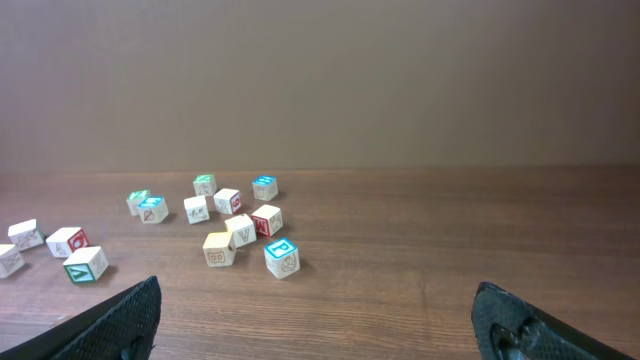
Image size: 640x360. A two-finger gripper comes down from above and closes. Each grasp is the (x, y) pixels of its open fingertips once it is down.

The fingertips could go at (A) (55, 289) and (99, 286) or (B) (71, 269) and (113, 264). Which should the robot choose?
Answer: B

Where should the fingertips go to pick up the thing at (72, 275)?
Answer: [[86, 285], [113, 253]]

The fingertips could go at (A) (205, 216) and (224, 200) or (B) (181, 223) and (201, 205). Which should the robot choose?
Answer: B

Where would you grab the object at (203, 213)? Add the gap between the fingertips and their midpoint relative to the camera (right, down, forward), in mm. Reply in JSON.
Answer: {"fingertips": [[180, 218], [215, 210]], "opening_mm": 52, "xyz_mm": [-182, 54, 499]}

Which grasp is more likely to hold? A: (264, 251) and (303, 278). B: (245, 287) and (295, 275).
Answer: A

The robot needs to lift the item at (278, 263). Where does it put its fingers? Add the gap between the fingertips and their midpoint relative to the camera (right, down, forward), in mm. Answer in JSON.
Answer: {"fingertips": [[263, 275], [300, 254]], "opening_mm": 53, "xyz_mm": [-40, 100, 381]}

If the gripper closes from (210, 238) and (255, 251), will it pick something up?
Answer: Yes

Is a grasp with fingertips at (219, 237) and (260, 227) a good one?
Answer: No

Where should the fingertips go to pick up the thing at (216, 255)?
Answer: [[195, 251], [242, 265]]

